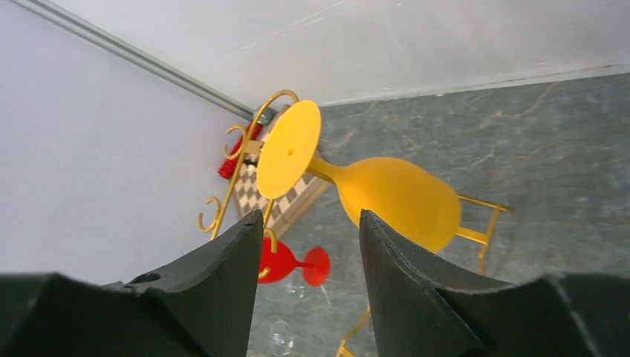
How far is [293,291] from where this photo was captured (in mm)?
661

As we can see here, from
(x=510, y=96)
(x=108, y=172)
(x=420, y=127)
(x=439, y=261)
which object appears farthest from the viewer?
(x=108, y=172)

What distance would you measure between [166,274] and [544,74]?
0.545 metres

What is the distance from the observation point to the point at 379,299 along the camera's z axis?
0.105 meters

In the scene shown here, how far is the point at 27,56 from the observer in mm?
629

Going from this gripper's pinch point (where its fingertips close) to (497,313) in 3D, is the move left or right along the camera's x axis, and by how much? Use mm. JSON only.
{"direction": "right", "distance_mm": 26}

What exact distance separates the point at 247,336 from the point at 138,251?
0.802 metres

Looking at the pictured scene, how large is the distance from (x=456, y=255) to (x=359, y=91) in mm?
377

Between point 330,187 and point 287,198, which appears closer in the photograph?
point 330,187

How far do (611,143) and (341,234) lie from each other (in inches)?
16.21

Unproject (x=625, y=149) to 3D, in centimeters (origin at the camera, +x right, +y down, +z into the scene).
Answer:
(35.7, -3.4, 36.3)

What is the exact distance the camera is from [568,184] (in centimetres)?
39.0

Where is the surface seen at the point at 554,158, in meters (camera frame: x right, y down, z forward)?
(0.310, -0.028, 0.409)

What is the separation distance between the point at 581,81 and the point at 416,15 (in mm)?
231

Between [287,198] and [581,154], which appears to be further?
[287,198]

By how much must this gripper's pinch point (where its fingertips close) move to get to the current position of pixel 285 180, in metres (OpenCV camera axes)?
(-0.018, -0.017, 0.069)

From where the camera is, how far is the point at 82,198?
0.703 meters

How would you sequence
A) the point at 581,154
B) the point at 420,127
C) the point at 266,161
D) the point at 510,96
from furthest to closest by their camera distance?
the point at 420,127 → the point at 510,96 → the point at 581,154 → the point at 266,161

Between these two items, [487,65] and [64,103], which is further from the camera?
[64,103]

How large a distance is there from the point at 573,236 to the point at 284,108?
2.153ft

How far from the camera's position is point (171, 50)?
2.338ft

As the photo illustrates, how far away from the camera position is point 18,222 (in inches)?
24.99

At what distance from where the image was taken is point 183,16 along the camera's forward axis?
0.564m

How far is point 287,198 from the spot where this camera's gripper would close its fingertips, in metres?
0.578

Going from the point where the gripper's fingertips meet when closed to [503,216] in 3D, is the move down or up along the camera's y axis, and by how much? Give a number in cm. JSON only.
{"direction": "down", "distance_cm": 3.3}

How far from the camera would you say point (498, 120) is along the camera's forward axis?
1.552 feet

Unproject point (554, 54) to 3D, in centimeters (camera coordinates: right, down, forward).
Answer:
(31.9, -16.5, 42.0)
